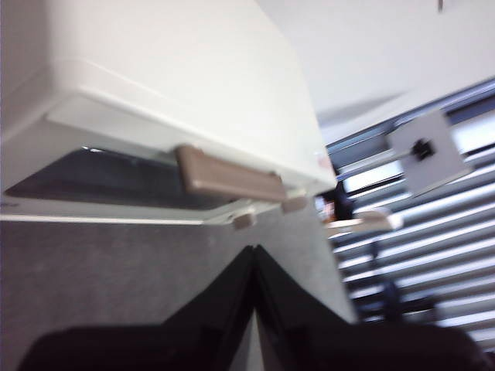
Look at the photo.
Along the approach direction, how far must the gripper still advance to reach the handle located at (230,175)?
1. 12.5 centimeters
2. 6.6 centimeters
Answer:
1
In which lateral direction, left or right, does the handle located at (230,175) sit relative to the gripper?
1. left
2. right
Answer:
1
